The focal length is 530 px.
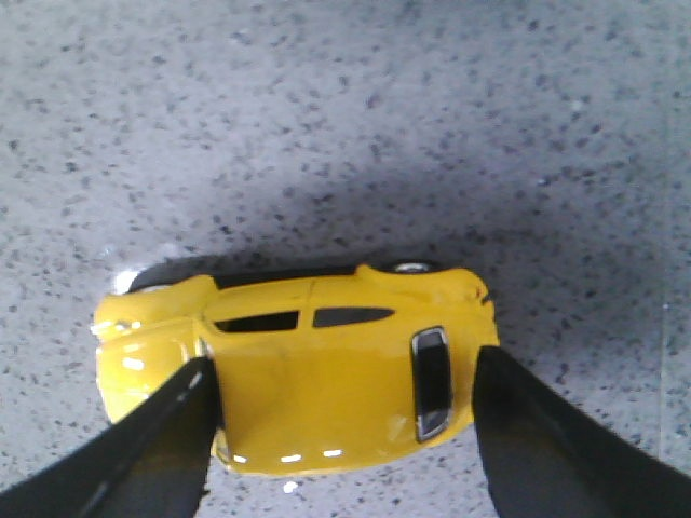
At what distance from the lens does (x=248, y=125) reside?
0.468 feet

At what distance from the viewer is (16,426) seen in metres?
0.159

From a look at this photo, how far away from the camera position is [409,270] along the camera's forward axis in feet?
0.458

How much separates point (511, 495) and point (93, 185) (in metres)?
0.126

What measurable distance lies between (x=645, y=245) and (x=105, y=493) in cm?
14.2

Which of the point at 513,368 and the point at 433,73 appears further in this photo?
the point at 433,73

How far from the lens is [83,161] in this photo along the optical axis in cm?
14.5

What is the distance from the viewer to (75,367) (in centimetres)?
15.6

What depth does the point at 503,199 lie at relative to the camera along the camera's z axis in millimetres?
145

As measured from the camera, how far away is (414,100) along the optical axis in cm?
14.1

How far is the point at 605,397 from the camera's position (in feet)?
0.509

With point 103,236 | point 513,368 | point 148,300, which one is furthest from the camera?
point 103,236

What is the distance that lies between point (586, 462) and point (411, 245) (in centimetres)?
8.3

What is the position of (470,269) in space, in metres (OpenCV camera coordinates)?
(0.036, 0.006, 0.149)

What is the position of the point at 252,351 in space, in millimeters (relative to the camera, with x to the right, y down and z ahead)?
(-19, 22, 110)

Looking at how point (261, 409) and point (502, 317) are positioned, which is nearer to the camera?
point (261, 409)

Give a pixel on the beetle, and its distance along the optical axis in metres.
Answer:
[325, 400], 0.109 metres

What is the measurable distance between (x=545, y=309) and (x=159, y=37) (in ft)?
0.419
